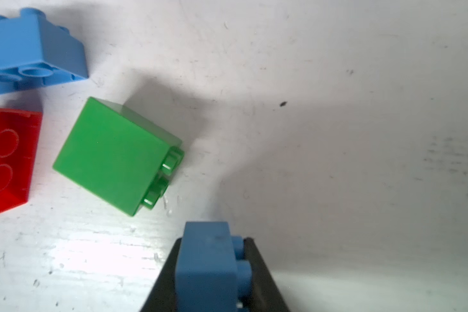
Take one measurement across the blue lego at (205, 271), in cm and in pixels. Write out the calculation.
Real size ≈ 2.5 cm
Edge pixels: (175, 271), (251, 271)
Size in the image = 251 − 175 = 76 px
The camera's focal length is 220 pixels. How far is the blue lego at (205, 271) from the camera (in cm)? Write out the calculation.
Distance = focal length × real size / size in the image = 220 × 2.5 / 76 = 7.2 cm
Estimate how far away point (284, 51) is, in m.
0.12
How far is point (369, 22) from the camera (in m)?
0.12
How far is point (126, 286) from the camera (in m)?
0.12
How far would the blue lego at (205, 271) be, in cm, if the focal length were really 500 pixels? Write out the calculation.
Distance = focal length × real size / size in the image = 500 × 2.5 / 76 = 16.4 cm
